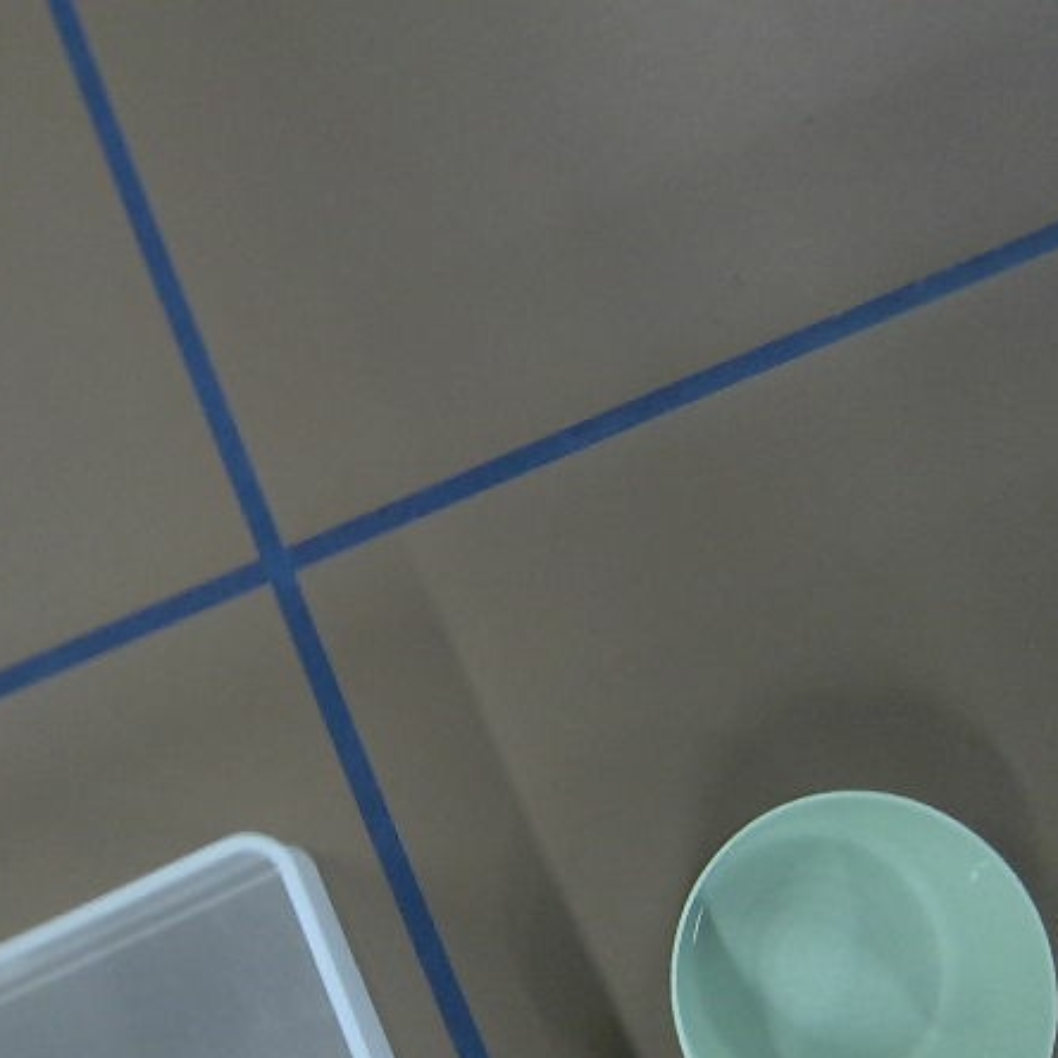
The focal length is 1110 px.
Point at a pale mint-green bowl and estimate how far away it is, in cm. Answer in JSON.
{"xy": [861, 982], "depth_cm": 38.4}
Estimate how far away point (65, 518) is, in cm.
42.1
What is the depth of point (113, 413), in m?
0.426
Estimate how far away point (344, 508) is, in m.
0.417
